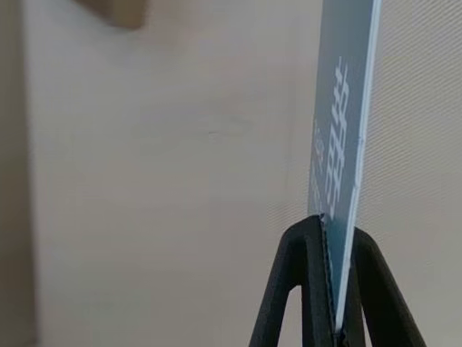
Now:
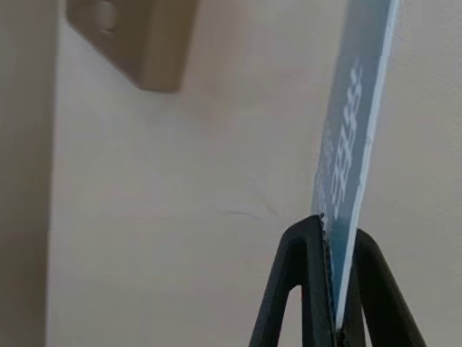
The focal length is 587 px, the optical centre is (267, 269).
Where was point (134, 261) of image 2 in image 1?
[118, 204]
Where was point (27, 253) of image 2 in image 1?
[9, 238]
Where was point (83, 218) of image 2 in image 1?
[65, 171]
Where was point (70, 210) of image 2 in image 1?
[51, 166]
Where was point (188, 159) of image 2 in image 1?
[159, 91]
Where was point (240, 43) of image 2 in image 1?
out of view
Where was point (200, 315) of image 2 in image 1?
[185, 245]
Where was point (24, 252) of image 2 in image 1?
[5, 237]
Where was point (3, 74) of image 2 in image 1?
out of view
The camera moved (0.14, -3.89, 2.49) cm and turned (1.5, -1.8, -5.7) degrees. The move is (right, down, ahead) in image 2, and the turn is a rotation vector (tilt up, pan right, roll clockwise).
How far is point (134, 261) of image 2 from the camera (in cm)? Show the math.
Match in image 1: (118, 204)
Lens distortion: small
Corrected for the turn = (118, 204) rotated by (-1.5, 1.8, 5.7) degrees = (144, 207)
Parallax in y = 207 − 261 = -54 px
Pixels from centre = 207 − 269 = -62 px
Depth = (focal length × move down − pixels from centre × move ahead) / parallax = (587 × (-3.89) − (-62) × 2.49) / (-54) = (-2283.43 − (-154.38)) / (-54) = -2129.05 / (-54) = 39.4 cm
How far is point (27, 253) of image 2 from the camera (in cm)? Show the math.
Match in image 1: (9, 238)
Lens distortion: small
Corrected for the turn = (9, 238) rotated by (-1.5, 1.8, 5.7) degrees = (35, 229)
Parallax in y = 229 − 253 = -24 px
Pixels from centre = 229 − 269 = -40 px
Depth = (focal length × move down − pixels from centre × move ahead) / parallax = (587 × (-3.89) − (-40) × 2.49) / (-24) = (-2283.43 − (-99.6)) / (-24) = -2183.83 / (-24) = 91.0 cm
